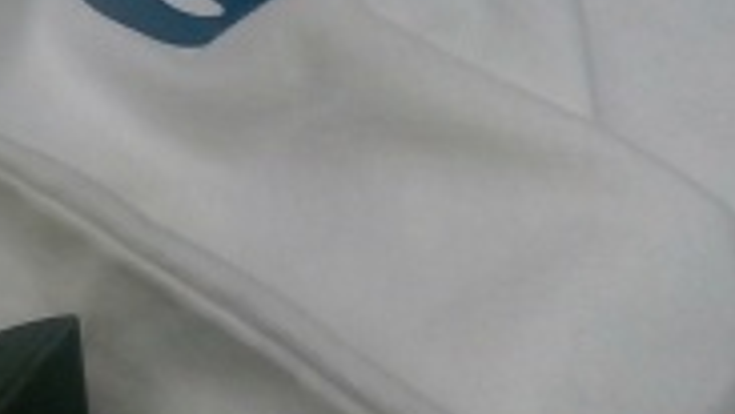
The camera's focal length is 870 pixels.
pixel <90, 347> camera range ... 9.2 cm
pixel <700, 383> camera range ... 8.8 cm
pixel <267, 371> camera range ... 8.5 cm
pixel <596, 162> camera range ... 10.0 cm
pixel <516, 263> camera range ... 9.6 cm
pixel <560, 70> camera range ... 12.0 cm
